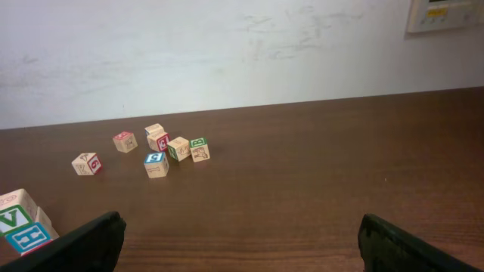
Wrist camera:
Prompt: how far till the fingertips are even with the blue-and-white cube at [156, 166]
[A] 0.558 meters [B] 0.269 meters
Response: B

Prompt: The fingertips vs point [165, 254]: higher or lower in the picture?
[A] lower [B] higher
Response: B

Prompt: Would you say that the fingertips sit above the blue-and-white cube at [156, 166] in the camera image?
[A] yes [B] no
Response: B

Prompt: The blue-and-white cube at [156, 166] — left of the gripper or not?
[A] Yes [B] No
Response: A

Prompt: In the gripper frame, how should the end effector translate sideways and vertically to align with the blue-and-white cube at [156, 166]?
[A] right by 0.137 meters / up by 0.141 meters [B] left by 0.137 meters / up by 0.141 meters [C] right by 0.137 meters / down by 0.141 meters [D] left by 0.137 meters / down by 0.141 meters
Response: D

